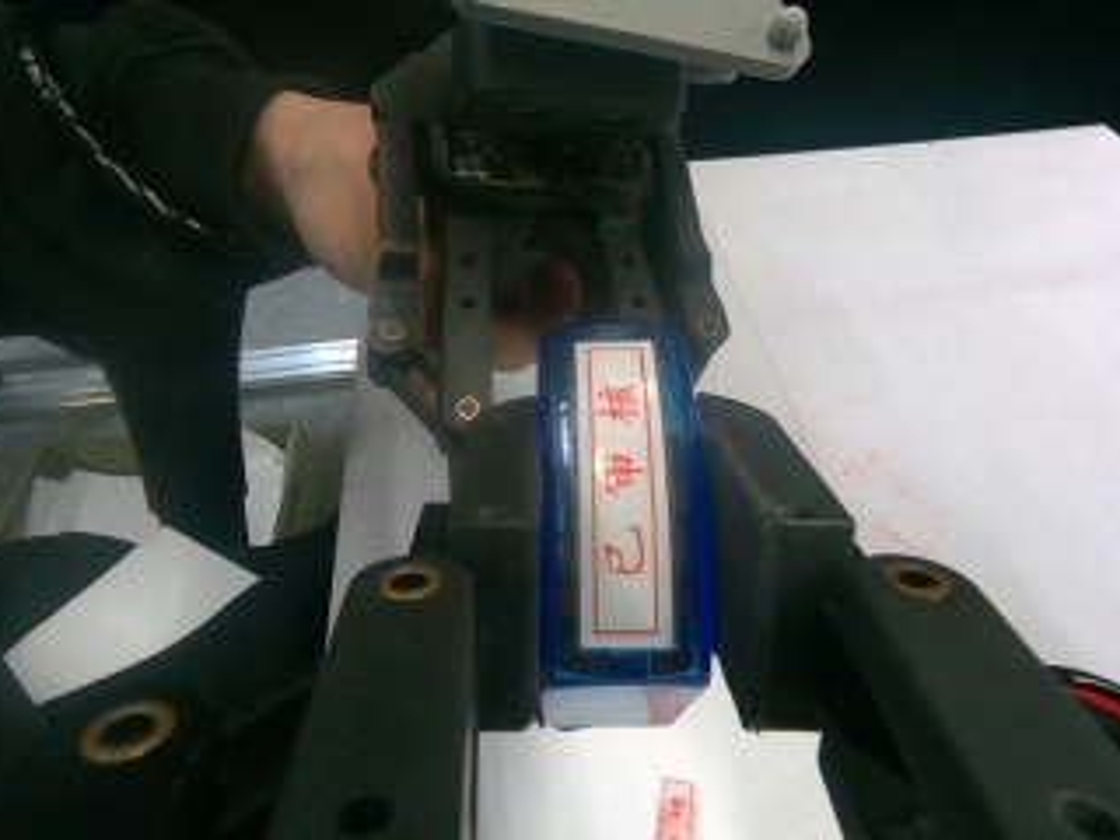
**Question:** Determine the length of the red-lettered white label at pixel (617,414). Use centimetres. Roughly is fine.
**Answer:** 4 cm

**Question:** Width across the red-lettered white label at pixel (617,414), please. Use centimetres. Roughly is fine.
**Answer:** 1 cm

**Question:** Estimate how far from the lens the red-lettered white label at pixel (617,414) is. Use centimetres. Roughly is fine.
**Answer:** 9 cm

